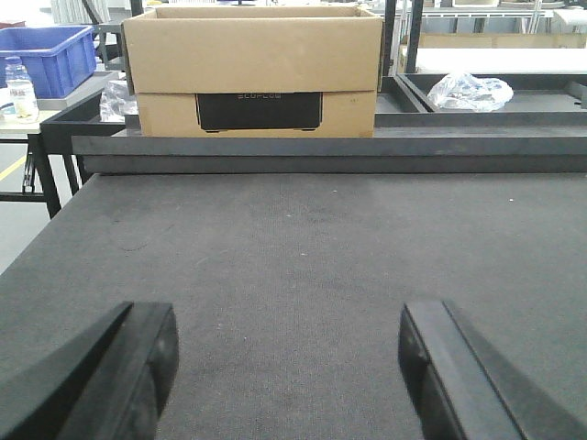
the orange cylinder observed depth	no orange cylinder in view
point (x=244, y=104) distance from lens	88.7 centimeters
